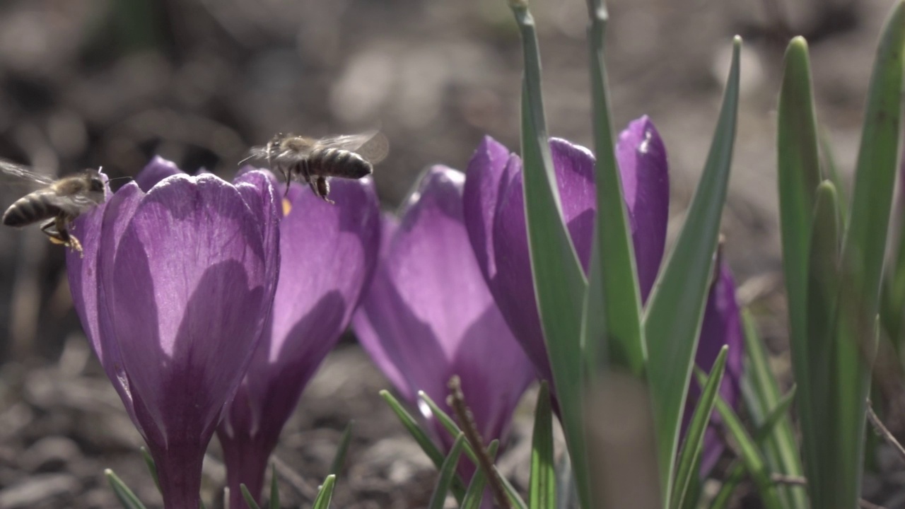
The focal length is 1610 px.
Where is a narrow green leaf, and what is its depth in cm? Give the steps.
Location: (687, 287)
Edges: (665, 493), (737, 37)
Size in the image = √((737 − 665)² + (493 − 37)²) = 462 px
Actual size ≈ 5.3 cm
Depth = focal length × actual size ÷ size in the image = 1610 × 5.3 ÷ 462 = 18.5 cm
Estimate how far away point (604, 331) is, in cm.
17.9
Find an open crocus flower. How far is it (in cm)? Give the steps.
Location: (578, 212)
Edges: (472, 244), (668, 201)
Size in the image = √((668 − 472)² + (244 − 201)²) = 201 px
Actual size ≈ 2.5 cm
Depth = focal length × actual size ÷ size in the image = 1610 × 2.5 ÷ 201 = 20.0 cm
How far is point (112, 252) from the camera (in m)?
0.189
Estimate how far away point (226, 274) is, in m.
0.188
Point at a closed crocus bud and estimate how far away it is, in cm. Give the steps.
Location: (178, 305)
Edges: (165, 506), (184, 174)
Size in the image = √((184 − 165)² + (506 − 174)²) = 333 px
Actual size ≈ 3.9 cm
Depth = focal length × actual size ÷ size in the image = 1610 × 3.9 ÷ 333 = 18.9 cm
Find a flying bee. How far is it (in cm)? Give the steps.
Location: (322, 158)
Edges: (240, 163), (387, 152)
Size in the image = √((387 − 240)² + (163 − 152)²) = 147 px
Actual size ≈ 2.0 cm
Depth = focal length × actual size ÷ size in the image = 1610 × 2.0 ÷ 147 = 21.9 cm
